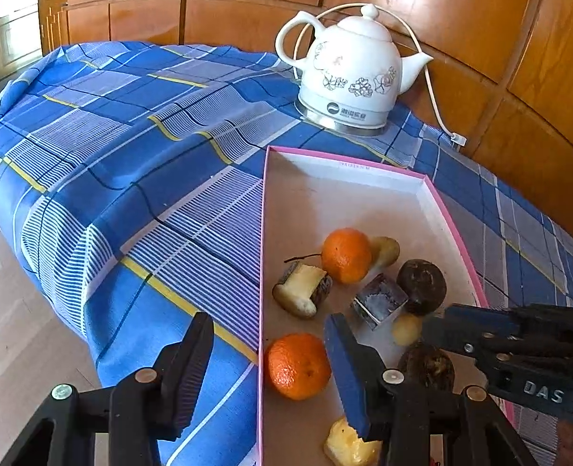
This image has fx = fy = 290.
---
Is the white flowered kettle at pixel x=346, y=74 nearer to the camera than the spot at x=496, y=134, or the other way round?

the white flowered kettle at pixel x=346, y=74

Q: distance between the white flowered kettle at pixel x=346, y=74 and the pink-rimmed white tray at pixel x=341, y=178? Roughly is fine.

0.16 m

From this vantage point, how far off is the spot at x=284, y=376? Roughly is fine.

0.14 m

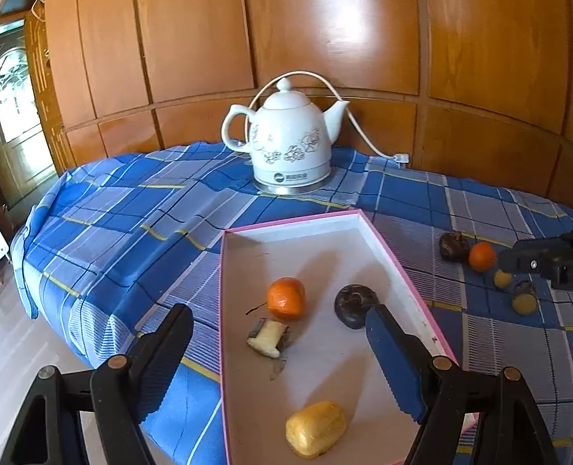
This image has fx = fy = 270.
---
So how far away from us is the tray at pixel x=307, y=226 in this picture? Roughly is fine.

0.36 m

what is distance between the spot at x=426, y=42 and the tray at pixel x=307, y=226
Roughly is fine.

0.46 m

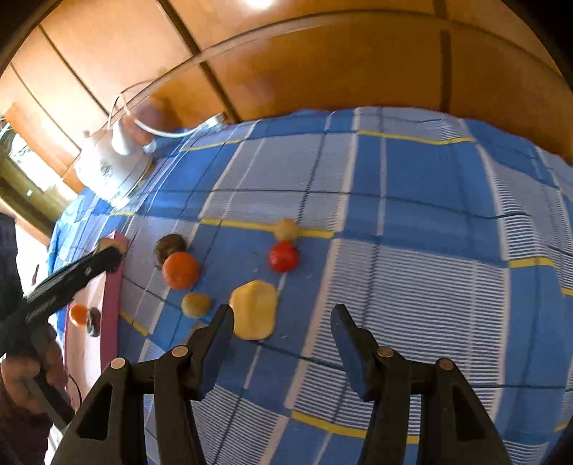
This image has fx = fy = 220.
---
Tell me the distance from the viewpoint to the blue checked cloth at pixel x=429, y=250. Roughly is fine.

0.16 m

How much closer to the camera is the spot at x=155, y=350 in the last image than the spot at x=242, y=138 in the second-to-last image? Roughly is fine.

0.50 m

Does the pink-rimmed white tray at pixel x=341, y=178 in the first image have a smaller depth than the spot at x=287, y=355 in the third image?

no

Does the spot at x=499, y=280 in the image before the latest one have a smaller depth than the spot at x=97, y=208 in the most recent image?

yes

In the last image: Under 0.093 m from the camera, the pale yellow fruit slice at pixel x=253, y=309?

no

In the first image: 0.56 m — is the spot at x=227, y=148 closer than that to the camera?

yes

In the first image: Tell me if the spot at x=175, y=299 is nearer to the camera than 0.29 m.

yes

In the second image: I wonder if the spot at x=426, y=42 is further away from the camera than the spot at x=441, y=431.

yes

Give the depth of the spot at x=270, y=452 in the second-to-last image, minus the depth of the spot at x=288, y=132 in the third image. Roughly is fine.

-0.13 m

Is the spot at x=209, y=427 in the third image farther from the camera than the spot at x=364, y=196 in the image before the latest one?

no

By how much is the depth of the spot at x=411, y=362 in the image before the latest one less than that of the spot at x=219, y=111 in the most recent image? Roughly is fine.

0.29 m

